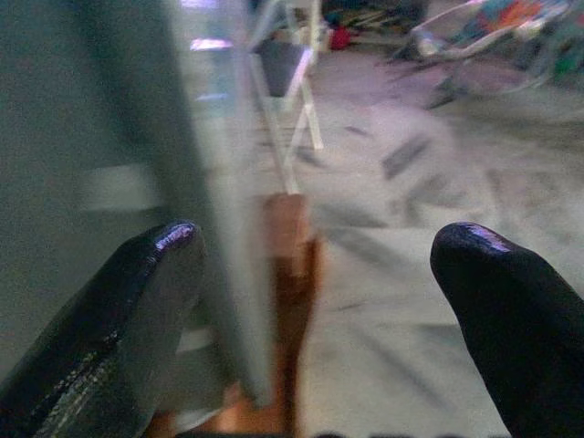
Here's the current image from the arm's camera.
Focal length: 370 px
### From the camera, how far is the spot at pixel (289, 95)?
36.4 inches.

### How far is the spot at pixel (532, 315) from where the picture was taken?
2.6 inches.

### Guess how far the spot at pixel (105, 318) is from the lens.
2.4 inches.

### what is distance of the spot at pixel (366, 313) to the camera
36.2 inches.

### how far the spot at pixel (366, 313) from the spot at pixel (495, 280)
34.8 inches.

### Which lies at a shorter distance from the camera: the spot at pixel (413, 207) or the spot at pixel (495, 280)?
The spot at pixel (495, 280).

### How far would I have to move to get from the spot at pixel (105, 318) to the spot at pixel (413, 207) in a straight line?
47.3 inches.

